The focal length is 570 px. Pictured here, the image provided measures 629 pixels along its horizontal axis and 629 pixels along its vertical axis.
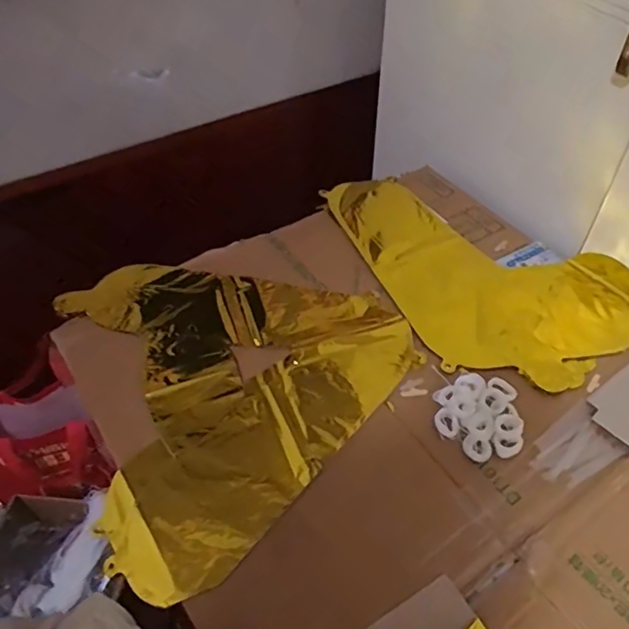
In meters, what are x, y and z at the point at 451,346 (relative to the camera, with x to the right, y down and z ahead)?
(0.148, 0.035, 0.613)

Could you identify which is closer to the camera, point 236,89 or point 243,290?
point 243,290

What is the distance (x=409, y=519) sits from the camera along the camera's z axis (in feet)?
1.626

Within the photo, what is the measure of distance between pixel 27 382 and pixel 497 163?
903mm

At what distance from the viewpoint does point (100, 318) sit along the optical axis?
67.4 centimetres

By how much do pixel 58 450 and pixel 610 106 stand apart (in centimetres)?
104.7

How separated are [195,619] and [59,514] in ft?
2.172

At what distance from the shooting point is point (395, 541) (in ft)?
1.589

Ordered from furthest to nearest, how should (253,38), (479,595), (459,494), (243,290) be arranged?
(253,38) → (243,290) → (459,494) → (479,595)

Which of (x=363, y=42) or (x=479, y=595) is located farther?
(x=363, y=42)

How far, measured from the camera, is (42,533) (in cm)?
99.2

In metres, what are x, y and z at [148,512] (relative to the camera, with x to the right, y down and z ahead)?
(-0.149, 0.178, 0.508)

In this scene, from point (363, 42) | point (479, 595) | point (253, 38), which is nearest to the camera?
point (479, 595)

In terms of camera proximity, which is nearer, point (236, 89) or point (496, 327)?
point (496, 327)

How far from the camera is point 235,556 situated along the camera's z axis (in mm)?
480

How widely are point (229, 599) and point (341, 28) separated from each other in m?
1.110

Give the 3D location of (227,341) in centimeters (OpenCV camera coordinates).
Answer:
(-9.7, 3.1, 63.1)

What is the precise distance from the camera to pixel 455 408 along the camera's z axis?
1.833 ft

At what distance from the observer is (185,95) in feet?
3.523

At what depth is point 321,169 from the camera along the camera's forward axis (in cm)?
116.7

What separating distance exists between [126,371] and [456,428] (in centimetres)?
76.5

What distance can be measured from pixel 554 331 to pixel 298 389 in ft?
1.011

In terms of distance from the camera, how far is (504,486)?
1.692ft
